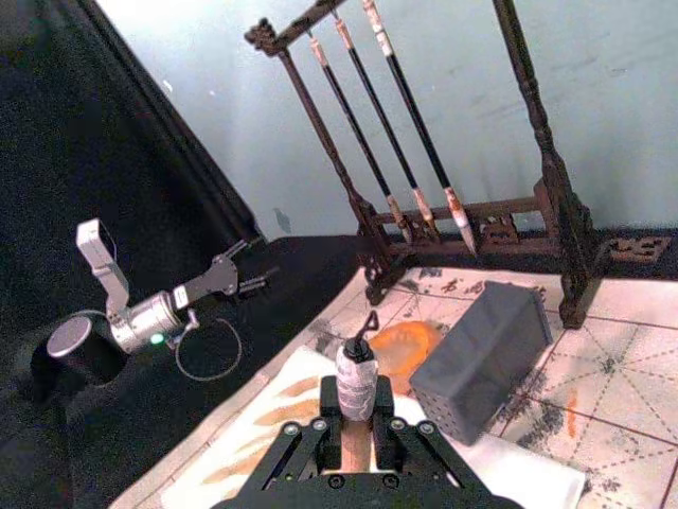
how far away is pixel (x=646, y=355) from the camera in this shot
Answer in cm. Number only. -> 30.9
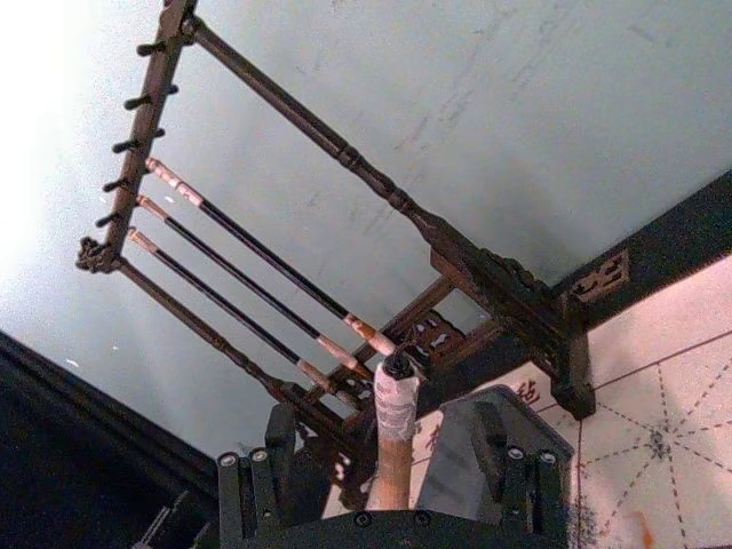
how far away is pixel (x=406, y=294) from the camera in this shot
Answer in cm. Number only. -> 48.3
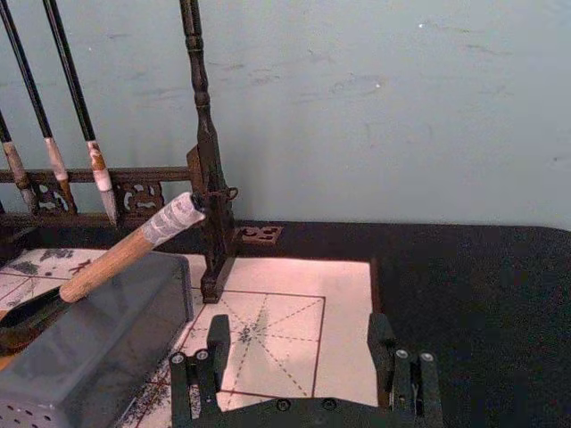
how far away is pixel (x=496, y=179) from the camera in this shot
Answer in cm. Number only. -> 37.5
